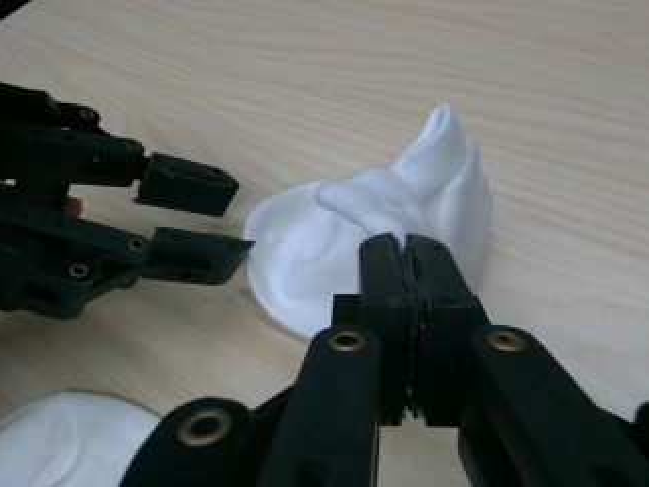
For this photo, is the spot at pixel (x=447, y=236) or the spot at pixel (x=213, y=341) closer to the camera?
spot at pixel (x=447, y=236)
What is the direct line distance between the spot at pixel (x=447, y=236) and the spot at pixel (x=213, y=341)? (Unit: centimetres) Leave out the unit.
11.4
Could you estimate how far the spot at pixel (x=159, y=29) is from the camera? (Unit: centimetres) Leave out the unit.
34.2
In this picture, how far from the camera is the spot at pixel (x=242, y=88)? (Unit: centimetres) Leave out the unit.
28.4
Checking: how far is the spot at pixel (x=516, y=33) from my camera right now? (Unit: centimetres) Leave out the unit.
26.0
